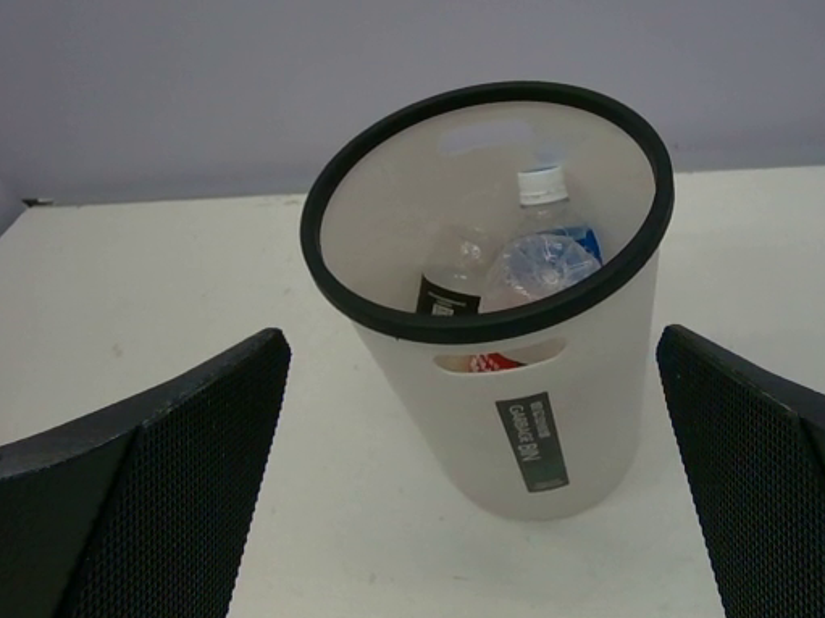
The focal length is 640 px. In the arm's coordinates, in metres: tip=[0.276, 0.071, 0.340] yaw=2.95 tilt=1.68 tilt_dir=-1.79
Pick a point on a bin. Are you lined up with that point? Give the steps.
Bin: pixel (481, 463)
Where the gripper would land if it went straight down: below the image
Error right in the image ≈ -0.043 m
Error up in the image ≈ 0.095 m
Image right, in the arm's axes = (cos(yaw), sin(yaw)) = (cos(2.95), sin(2.95)) = (-0.982, 0.190)
Image up, in the arm's axes = (-sin(yaw), cos(yaw)) = (-0.190, -0.982)
Move = error right × image right + error up × image up = -0.043 × (-0.982, 0.190) + 0.095 × (-0.190, -0.982) = (0.024, -0.101) m
Target = tip + move = (0.276, 0.071) + (0.024, -0.101) = (0.300, -0.030) m
Length of the move = √(0.024² + (-0.101)²) = 0.104 m
Lined up (within 0.02 m)? 0.104 ≥ 0.02, so no
